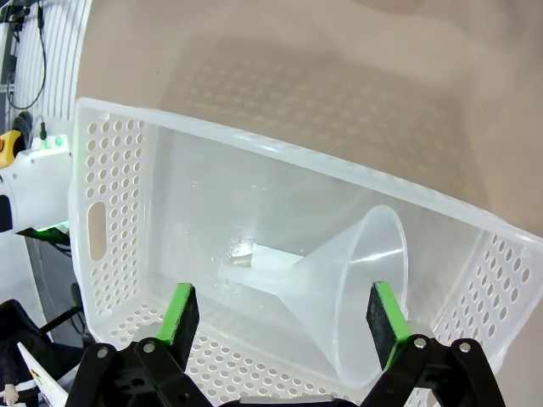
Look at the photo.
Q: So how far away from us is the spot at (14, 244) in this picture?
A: 188.8 cm
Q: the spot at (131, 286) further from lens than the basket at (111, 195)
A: yes
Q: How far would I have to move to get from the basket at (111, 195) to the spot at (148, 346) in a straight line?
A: 16.4 cm
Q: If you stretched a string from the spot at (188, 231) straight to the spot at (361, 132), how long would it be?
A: 16.1 cm
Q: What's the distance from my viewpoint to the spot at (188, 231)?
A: 25.4 cm
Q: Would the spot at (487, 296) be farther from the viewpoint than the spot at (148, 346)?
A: yes
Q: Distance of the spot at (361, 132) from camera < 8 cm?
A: no
